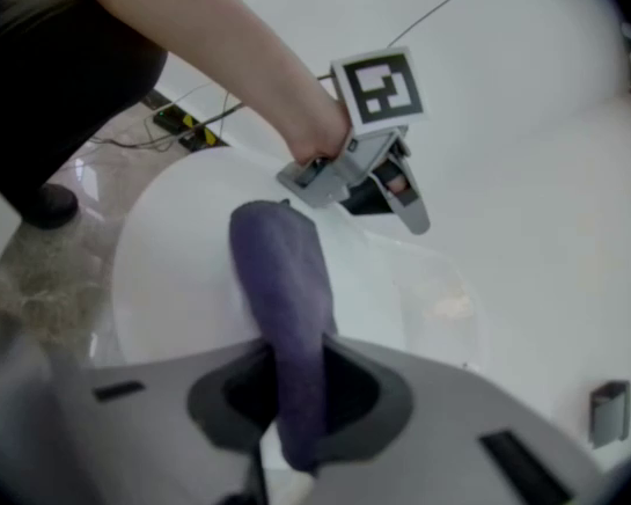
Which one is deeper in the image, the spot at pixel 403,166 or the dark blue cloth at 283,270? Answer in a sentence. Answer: Ranking the dark blue cloth at 283,270 and the spot at pixel 403,166 by depth, the farther comes out as the spot at pixel 403,166.
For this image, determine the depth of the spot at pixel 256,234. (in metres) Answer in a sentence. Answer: The spot at pixel 256,234 is at a depth of 0.10 metres.
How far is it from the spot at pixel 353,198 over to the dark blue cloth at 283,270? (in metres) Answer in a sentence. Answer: The dark blue cloth at 283,270 lies at a distance from the spot at pixel 353,198 of about 0.17 metres.
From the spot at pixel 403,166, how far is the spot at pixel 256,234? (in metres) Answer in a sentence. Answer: The distance from the spot at pixel 403,166 to the spot at pixel 256,234 is 0.14 metres.
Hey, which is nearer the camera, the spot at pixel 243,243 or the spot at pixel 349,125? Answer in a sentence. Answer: Measured from the camera, the closer of the spot at pixel 243,243 and the spot at pixel 349,125 is the spot at pixel 243,243.
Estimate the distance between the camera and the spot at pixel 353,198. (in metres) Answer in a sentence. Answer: The z-distance from the camera to the spot at pixel 353,198 is 0.23 metres.
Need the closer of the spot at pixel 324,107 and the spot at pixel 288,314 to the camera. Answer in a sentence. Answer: Of the spot at pixel 324,107 and the spot at pixel 288,314, the shallower in depth is the spot at pixel 288,314.
